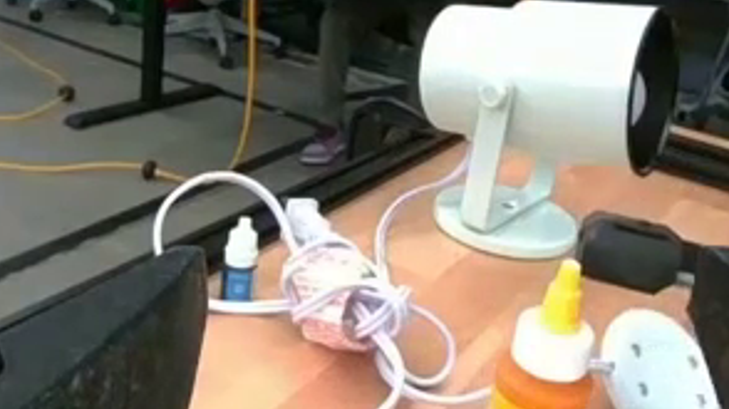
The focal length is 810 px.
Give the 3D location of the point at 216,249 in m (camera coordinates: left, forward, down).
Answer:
(0.086, 0.474, 0.025)

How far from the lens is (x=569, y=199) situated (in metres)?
0.66

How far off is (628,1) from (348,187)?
62.4cm

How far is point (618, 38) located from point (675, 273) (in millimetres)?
222

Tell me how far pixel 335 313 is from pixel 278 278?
90 millimetres

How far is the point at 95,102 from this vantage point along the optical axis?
321.3 cm

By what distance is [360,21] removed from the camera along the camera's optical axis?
100.30 inches

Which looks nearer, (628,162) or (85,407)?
(85,407)

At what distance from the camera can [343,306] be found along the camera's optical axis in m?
0.39

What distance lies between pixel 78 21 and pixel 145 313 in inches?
178.09

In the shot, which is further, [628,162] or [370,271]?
[628,162]

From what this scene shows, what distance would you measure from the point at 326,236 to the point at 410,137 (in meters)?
0.28

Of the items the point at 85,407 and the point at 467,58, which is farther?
the point at 467,58

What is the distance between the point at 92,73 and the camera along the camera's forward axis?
352.5cm

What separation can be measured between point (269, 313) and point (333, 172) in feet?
0.65

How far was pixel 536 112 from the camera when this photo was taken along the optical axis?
494 mm

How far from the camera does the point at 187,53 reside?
365.8 cm

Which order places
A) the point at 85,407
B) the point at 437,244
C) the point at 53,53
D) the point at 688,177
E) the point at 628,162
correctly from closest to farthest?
the point at 85,407
the point at 628,162
the point at 437,244
the point at 688,177
the point at 53,53

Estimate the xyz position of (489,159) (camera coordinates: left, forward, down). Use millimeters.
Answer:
(-81, 519, -29)

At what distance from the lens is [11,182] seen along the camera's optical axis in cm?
249.9

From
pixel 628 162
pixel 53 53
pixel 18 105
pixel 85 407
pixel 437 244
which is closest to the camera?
pixel 85 407

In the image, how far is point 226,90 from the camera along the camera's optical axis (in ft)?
11.30

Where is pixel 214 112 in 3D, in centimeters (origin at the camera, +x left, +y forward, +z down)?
(61.3, 328.9, -37.8)
